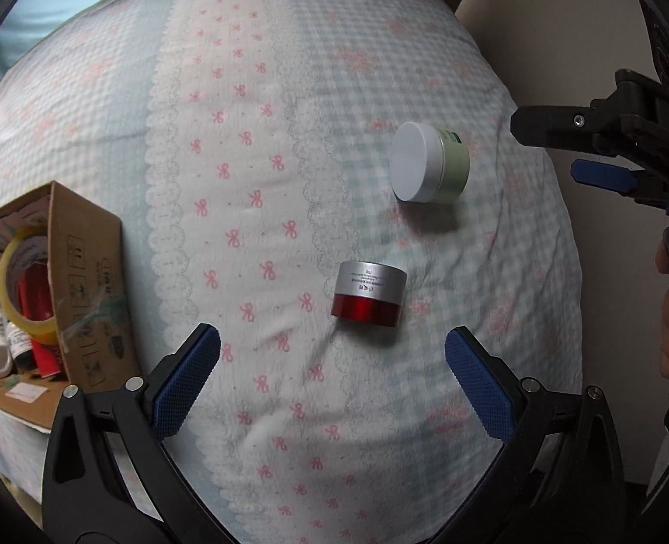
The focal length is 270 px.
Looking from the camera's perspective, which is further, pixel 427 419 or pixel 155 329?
pixel 427 419

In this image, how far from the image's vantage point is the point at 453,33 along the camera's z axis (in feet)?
0.929

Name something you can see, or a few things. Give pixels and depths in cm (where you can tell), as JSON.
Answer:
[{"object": "white lid", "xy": [429, 169], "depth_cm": 17.9}, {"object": "bedspread", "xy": [255, 202], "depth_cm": 21.3}, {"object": "open cardboard box", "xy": [87, 285]}]

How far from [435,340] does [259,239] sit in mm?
177

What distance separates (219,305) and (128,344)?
0.093 meters

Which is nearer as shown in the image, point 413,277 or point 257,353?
point 257,353

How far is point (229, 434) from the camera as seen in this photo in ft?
0.624

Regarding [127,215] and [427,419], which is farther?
[427,419]

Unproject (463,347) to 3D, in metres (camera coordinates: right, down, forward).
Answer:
(0.050, 0.030, 0.094)

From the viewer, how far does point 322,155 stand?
0.225 meters

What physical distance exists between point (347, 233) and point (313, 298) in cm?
6.1

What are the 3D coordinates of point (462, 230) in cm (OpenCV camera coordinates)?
(12.5, -3.9, 24.1)

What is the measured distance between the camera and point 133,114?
0.611 feet

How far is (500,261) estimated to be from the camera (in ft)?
0.808

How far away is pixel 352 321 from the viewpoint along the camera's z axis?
0.222 meters

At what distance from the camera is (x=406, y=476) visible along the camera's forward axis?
20.8 centimetres

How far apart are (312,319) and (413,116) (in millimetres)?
226

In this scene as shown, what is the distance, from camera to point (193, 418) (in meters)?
0.186
